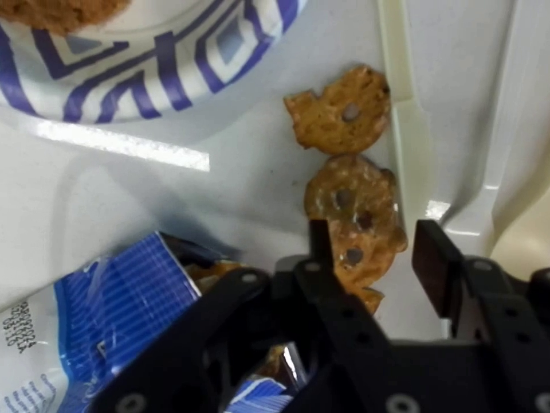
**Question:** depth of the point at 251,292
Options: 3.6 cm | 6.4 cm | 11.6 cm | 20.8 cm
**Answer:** 11.6 cm

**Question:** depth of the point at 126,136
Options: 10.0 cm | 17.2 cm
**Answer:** 17.2 cm

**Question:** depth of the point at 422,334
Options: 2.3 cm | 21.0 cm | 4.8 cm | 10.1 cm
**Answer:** 21.0 cm

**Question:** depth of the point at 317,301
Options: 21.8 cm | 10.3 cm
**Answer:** 10.3 cm

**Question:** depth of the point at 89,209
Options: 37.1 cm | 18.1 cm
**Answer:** 18.1 cm

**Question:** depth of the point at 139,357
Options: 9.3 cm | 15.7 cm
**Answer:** 9.3 cm

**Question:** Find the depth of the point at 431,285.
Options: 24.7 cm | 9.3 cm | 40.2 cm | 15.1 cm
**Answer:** 15.1 cm

